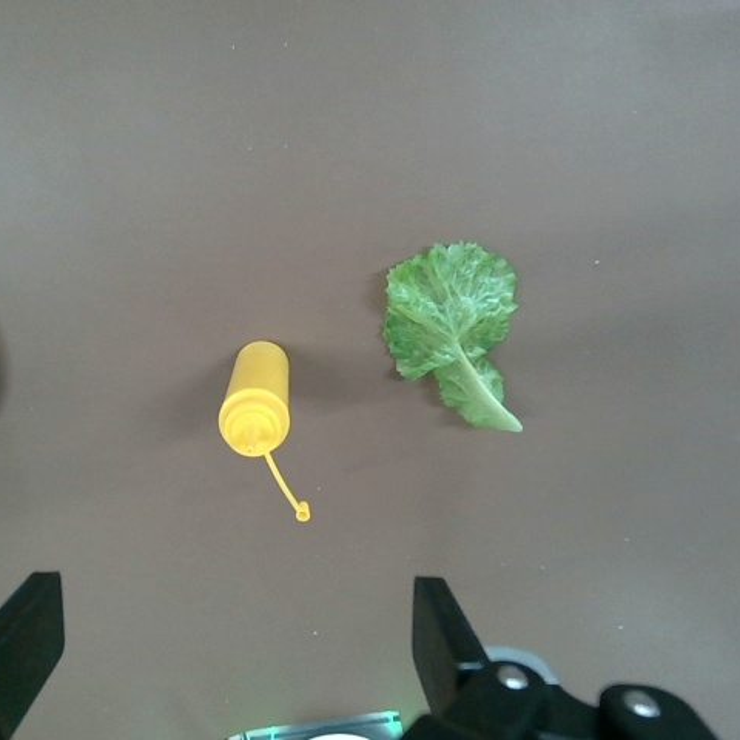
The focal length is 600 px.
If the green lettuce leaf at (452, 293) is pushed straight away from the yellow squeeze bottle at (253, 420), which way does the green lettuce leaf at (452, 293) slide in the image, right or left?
right

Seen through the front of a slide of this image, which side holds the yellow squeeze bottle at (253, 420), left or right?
left

